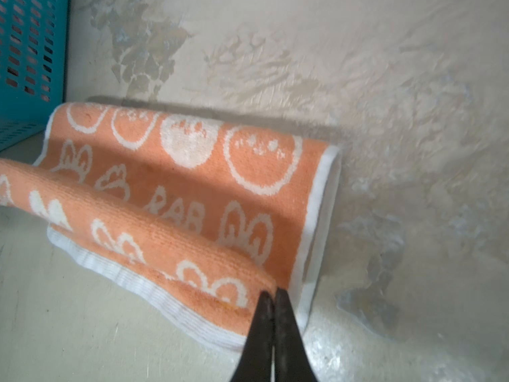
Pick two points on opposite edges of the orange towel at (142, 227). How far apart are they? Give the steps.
Physical span ≈ 13.0 cm
Edge pixels: (129, 290), (167, 113)
Span in pixels = sqrt((167 - 129)^2 + (290 - 113)^2) = 181 px
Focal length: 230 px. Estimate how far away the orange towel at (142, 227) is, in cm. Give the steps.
Distance from the camera = focal length * physical span / span in pixels = 230 * 13.0 / 181 = 16.5 cm
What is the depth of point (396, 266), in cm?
11.6
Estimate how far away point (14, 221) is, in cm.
27.2
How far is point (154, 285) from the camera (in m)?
0.161
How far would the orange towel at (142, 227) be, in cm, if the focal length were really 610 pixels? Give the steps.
Distance from the camera = focal length * physical span / span in pixels = 610 * 13.0 / 181 = 43.8 cm
